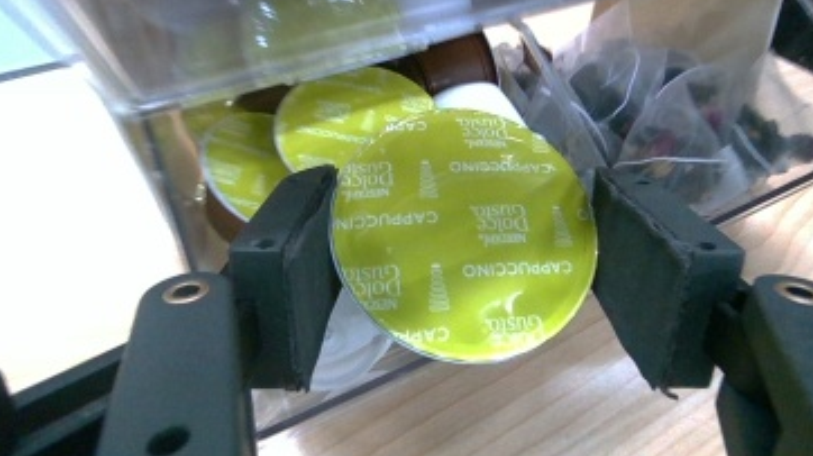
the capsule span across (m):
0.052
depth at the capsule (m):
0.095
